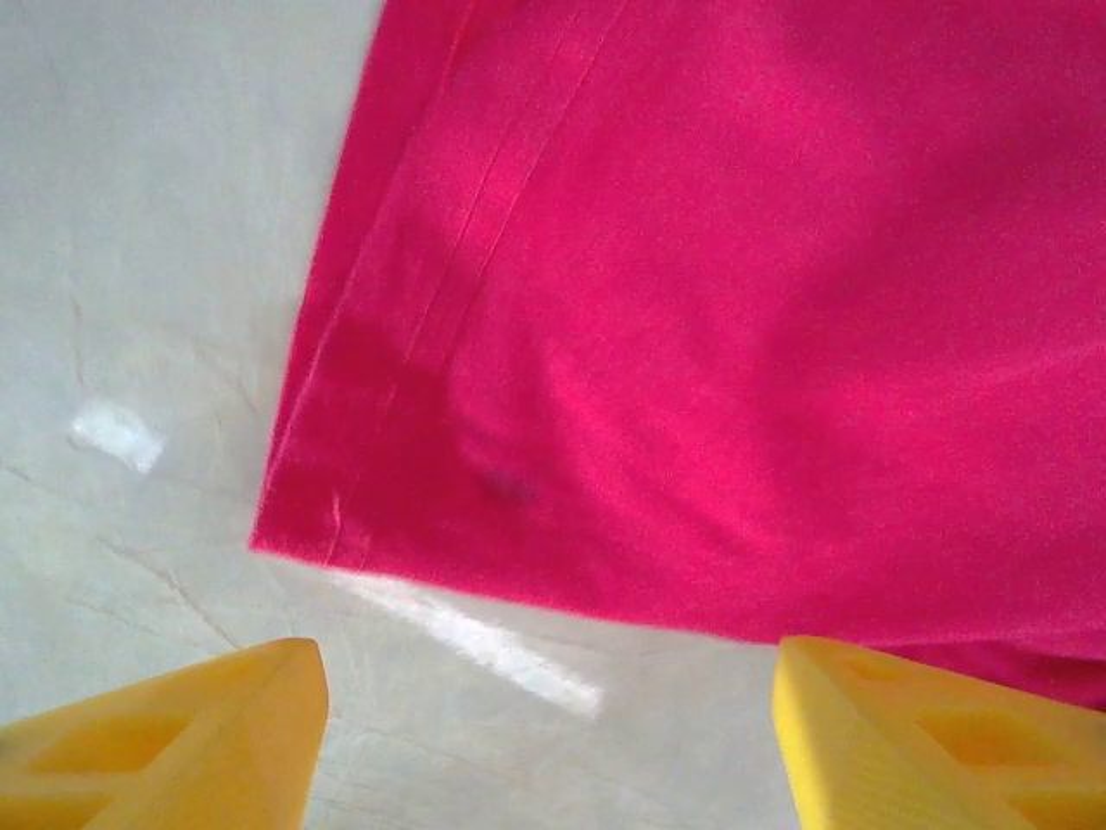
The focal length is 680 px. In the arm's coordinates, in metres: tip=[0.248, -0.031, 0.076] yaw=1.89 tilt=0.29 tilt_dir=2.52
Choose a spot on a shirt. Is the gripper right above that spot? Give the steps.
Shirt: at (743, 312)
Going straight down, the gripper lands at: (483, 509)
Gap right in the picture: about 0.056 m
Gap up in the picture: about 0.041 m
Picture right, in the arm's axes = (cos(yaw), sin(yaw)) = (cos(1.89), sin(1.89)) = (-0.314, 0.949)
Picture up, in the arm's axes = (-sin(yaw), cos(yaw)) = (-0.949, -0.314)
Move = gap right * picture right + gap up * picture up = 0.056 * (-0.314, 0.949) + 0.041 * (-0.949, -0.314) = (-0.056, 0.040) m
Goal = tip + move = (0.248, -0.031) + (-0.056, 0.040) = (0.192, 0.009) m
Distance to move = sqrt((-0.056)^2 + 0.040^2) = 0.069 m
Lined up (within 0.02 m)? 0.069 >= 0.02, so no
